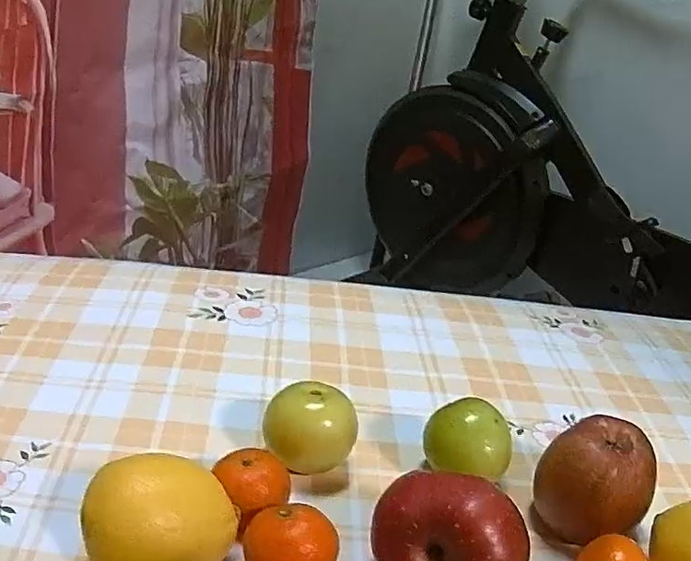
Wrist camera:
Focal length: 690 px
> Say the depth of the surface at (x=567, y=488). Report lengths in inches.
~12 in
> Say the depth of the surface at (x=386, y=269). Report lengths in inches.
~65 in
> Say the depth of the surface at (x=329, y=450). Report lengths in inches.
~13 in
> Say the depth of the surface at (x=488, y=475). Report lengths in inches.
~13 in
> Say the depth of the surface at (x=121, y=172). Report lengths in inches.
~33 in
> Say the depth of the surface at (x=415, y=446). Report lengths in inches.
~15 in
